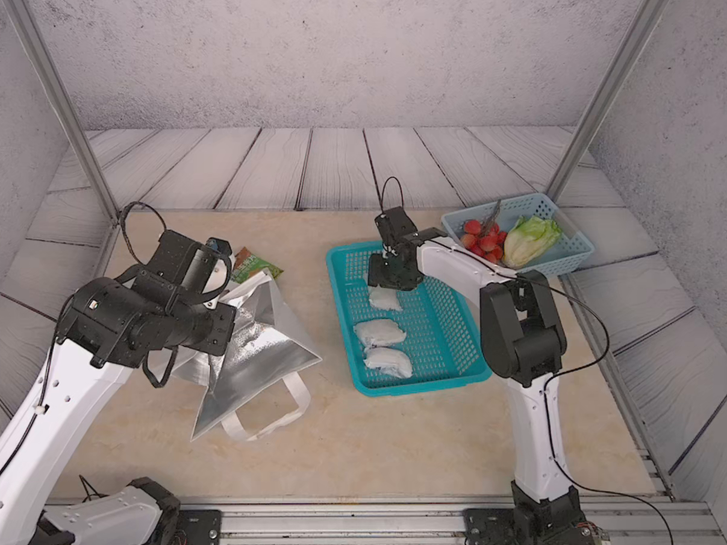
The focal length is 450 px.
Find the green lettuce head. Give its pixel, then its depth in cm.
(530, 237), 108.6 cm
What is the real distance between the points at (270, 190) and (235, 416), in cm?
67.3
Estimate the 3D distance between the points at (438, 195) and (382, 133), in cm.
26.5
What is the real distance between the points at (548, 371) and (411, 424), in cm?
33.5
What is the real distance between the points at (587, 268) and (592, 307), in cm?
9.2
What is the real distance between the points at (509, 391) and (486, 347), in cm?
6.9
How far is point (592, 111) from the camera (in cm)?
102.0
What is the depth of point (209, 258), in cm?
50.3
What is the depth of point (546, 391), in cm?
60.6
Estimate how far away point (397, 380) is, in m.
0.910
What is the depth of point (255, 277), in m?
0.644
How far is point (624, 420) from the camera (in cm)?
89.0
